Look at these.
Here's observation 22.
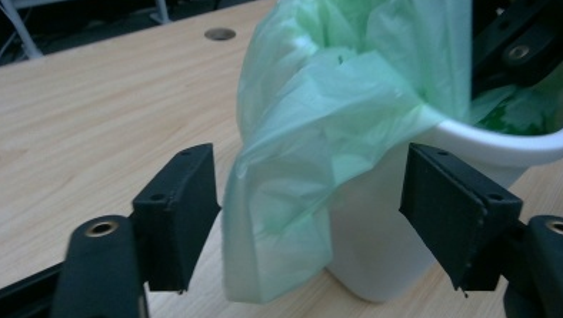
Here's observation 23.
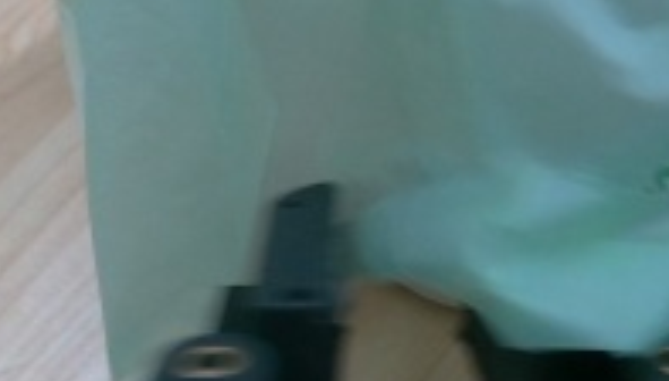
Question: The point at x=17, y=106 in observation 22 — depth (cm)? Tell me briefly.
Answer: 33.9 cm, roughly.

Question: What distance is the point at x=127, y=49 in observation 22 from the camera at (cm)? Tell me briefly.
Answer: That's 44.5 cm.

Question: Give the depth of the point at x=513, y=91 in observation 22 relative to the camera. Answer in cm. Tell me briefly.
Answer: It's about 12.7 cm away.

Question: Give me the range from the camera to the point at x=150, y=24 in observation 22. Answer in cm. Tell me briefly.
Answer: That's 204.2 cm.

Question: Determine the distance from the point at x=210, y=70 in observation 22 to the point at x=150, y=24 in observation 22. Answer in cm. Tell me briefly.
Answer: About 195.5 cm, straight-line.

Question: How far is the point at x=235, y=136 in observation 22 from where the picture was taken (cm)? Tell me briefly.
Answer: I'd estimate 32.1 cm.

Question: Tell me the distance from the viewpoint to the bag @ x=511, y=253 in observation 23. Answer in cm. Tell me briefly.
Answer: 8.7 cm from the camera.

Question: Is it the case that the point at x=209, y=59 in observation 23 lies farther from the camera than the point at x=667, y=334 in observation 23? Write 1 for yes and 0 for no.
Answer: 1

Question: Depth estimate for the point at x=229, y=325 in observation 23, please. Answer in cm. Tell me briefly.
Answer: Around 8.3 cm.

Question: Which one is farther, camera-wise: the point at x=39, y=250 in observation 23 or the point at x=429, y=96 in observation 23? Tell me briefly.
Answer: The point at x=39, y=250 in observation 23 is further away.

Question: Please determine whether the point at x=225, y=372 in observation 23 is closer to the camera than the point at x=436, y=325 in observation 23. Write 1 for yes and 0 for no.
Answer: 1

